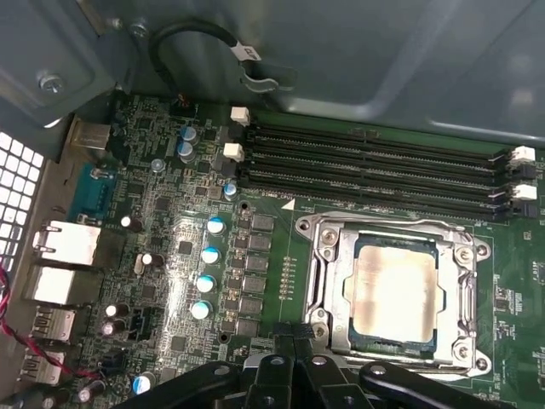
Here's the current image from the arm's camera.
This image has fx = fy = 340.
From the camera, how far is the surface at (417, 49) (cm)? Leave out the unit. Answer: 13.6
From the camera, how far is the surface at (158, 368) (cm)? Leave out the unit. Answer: 16.1
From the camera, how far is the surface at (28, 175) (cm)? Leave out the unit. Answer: 13.6
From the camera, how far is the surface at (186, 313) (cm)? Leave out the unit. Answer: 16.7
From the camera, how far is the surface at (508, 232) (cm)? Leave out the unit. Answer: 18.1
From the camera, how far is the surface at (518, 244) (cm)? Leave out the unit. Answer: 17.9
